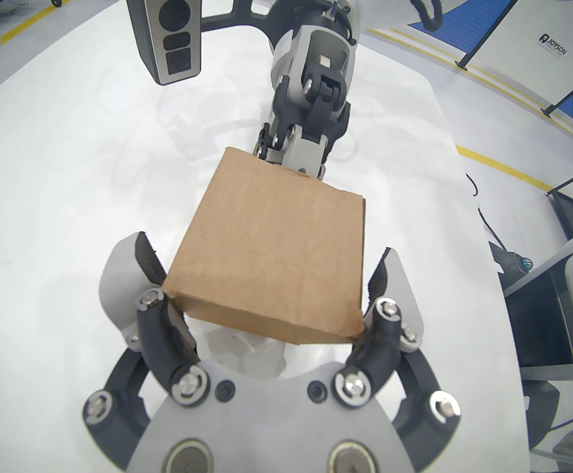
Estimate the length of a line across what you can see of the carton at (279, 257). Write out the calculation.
Actual size ≈ 8.0 cm
Edges: (190, 224), (361, 288)
Apparent size = √((361 - 190)² + (288 - 224)²) = 183 px
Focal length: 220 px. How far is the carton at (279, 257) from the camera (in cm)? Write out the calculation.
Distance from the camera = focal length × actual size / apparent size = 220 × 8.0 / 183 = 9.6 cm
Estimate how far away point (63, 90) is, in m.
0.202
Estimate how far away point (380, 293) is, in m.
0.094
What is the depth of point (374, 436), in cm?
4.9
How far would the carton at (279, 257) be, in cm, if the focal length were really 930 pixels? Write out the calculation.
Distance from the camera = focal length × actual size / apparent size = 930 × 8.0 / 183 = 40.7 cm
